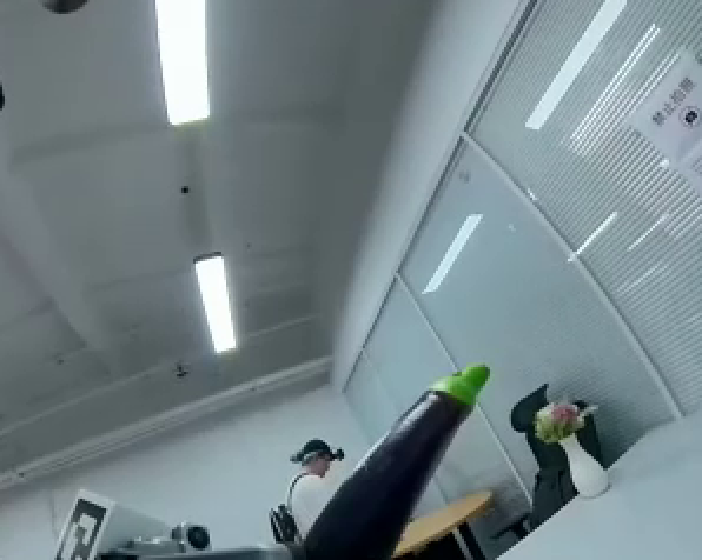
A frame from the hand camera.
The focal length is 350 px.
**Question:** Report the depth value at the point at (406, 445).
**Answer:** Its depth is about 6.0 inches.

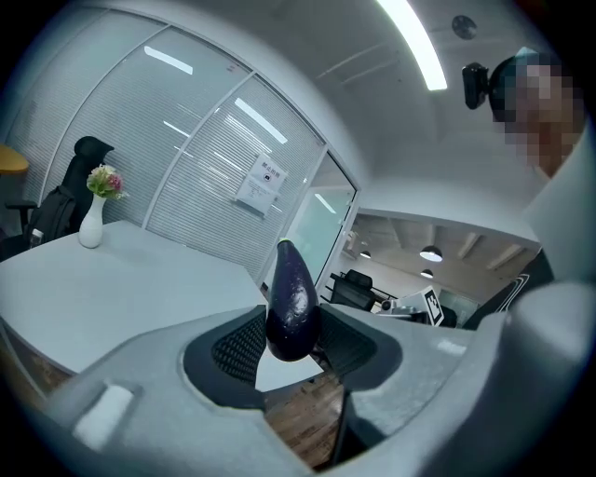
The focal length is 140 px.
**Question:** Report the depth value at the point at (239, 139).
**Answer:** Its depth is about 39.6 inches.

